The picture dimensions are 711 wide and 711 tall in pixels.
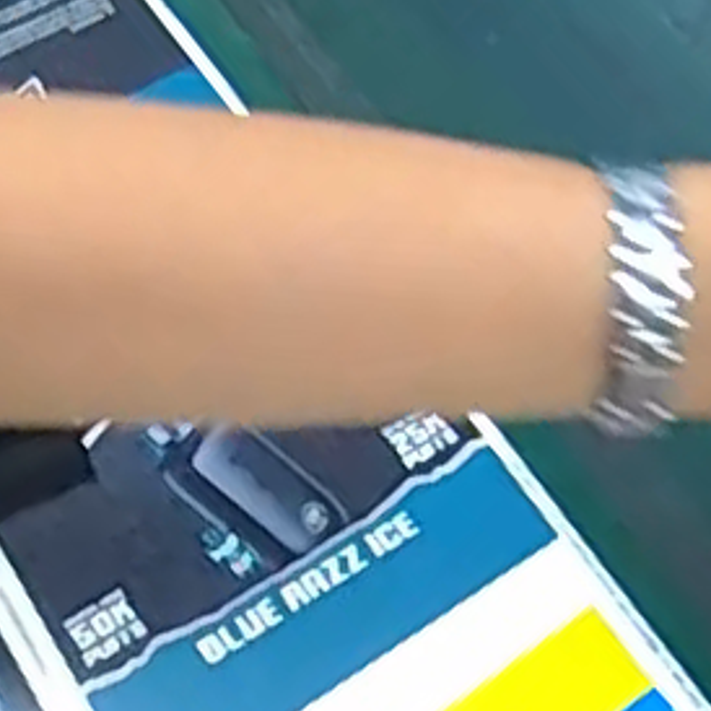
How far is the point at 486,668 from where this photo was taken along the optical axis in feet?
1.413

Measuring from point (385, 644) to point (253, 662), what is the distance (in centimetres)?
3.8

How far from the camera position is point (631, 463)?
46.1 cm

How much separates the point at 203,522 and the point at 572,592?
0.109 meters

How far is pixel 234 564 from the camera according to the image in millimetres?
436

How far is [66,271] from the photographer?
11.56 inches

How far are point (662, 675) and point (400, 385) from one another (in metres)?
0.151

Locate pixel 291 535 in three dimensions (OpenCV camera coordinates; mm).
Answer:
(-19, 52, 441)

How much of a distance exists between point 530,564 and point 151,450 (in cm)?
11.7

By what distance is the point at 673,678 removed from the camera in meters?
0.433

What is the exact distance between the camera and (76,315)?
30.4cm

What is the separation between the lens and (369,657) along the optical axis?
1.404 ft

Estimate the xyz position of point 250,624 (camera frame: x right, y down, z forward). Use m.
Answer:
(-0.030, 0.075, 0.430)

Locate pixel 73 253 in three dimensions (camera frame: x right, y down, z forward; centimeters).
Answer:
(-5.6, -2.0, 29.1)

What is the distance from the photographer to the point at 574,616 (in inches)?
17.31

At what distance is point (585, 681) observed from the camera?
431 millimetres

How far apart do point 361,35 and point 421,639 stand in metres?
0.224

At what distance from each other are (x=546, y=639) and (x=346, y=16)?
0.778ft
